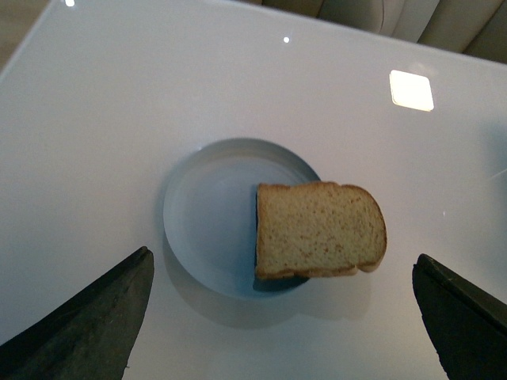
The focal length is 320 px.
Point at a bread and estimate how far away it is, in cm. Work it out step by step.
Location: (321, 229)
Endpoints: (258, 231), (385, 227)
Span in pixels = sqrt((385 - 258)^2 + (231 - 227)^2) = 127 px
Real span: about 14.1 cm
Depth = focal length * real span / span in pixels = 320 * 14.1 / 127 = 35.5 cm
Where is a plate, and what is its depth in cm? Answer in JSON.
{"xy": [210, 210], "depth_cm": 37.9}
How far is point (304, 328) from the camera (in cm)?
33.2
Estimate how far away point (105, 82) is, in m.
0.45
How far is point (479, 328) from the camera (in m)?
0.07
